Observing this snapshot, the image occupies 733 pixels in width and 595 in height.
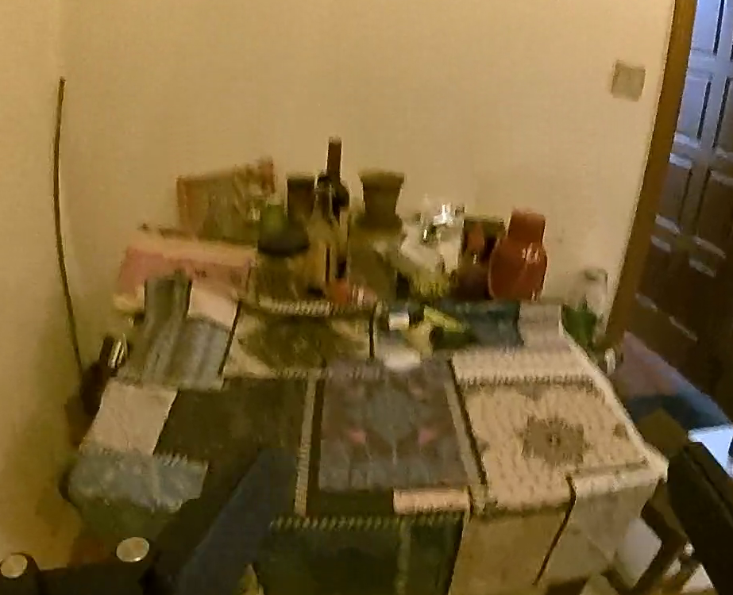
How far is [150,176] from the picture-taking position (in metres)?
1.07

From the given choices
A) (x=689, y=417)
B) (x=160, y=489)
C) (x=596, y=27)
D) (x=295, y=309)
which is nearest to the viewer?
(x=160, y=489)

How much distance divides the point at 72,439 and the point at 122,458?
0.81m

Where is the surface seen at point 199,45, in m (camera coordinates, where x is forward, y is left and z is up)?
(0.939, 0.397, 0.548)

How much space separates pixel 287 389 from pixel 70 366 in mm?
863

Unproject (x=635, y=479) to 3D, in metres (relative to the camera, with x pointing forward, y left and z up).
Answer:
(0.496, -0.319, -0.225)

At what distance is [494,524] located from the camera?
498 millimetres

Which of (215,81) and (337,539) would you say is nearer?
(337,539)

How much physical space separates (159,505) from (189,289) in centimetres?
38.5

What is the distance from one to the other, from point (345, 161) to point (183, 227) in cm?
40.7

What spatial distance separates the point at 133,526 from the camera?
490 mm

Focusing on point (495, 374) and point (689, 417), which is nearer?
point (495, 374)

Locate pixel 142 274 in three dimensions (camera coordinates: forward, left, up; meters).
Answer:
(0.799, 0.400, 0.041)

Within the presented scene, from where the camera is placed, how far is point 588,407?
2.076ft

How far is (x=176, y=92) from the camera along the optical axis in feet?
3.23

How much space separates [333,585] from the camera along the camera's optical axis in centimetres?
54.6

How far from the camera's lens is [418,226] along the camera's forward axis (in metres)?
1.09

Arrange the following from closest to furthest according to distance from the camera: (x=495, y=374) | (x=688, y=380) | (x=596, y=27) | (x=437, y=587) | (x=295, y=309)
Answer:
(x=437, y=587) → (x=495, y=374) → (x=295, y=309) → (x=596, y=27) → (x=688, y=380)

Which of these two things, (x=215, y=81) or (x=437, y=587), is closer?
(x=437, y=587)

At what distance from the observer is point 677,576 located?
85.9cm

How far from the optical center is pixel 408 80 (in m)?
0.98

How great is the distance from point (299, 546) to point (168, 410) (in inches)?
10.19

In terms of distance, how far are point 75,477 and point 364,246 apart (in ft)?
1.95
